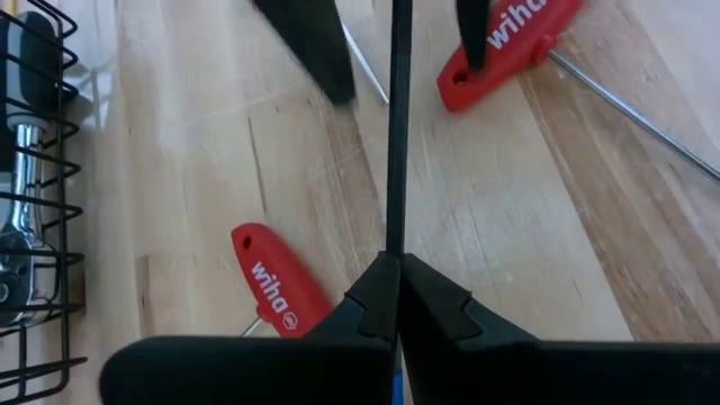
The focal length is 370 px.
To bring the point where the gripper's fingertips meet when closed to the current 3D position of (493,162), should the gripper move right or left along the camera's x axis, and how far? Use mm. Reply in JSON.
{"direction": "right", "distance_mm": 40}

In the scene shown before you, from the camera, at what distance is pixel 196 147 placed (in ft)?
0.67

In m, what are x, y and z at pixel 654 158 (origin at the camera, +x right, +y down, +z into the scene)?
(0.098, -0.016, 0.121)

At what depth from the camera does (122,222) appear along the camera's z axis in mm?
218

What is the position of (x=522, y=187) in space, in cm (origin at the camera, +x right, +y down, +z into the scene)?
(5.9, -0.7, 13.5)

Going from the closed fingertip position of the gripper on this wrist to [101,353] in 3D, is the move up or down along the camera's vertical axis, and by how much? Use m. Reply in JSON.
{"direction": "down", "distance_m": 0.066}

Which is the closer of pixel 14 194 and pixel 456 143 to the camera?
pixel 456 143

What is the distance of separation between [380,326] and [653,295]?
0.10 meters

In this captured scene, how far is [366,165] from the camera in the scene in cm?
16.2

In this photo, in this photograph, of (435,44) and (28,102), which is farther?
(28,102)

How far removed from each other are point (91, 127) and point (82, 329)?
0.13 metres

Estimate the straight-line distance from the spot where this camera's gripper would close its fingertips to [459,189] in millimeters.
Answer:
51

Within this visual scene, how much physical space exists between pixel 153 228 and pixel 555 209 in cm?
20.4

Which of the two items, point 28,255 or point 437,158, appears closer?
point 437,158

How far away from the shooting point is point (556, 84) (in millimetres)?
137

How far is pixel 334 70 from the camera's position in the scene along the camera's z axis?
10.0cm

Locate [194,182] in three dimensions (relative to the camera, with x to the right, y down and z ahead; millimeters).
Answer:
(-94, -13, 201)

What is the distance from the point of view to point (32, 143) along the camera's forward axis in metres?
0.21

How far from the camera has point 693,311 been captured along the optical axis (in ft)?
0.36

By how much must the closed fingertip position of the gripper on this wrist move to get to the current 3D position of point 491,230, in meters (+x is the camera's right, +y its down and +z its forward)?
(0.038, -0.010, 0.028)

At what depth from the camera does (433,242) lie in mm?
145

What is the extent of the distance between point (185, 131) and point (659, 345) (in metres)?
0.23

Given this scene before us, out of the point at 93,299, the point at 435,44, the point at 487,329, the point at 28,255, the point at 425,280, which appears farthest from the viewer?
the point at 93,299

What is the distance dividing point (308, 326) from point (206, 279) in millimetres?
73

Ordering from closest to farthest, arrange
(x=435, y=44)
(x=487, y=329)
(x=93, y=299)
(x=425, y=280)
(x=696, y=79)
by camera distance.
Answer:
1. (x=487, y=329)
2. (x=425, y=280)
3. (x=696, y=79)
4. (x=435, y=44)
5. (x=93, y=299)

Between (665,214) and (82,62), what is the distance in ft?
1.16

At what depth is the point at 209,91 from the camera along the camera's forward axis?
208 mm
